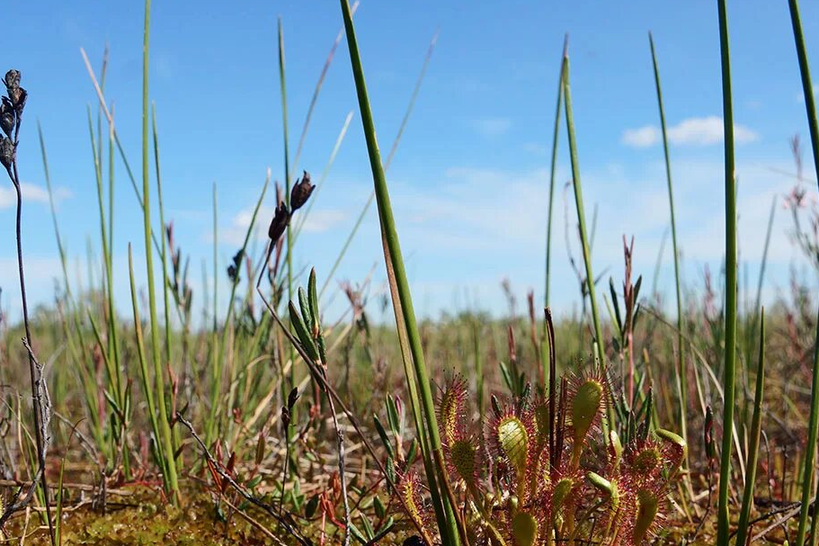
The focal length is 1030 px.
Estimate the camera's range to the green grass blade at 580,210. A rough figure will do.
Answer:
Approximately 32 centimeters
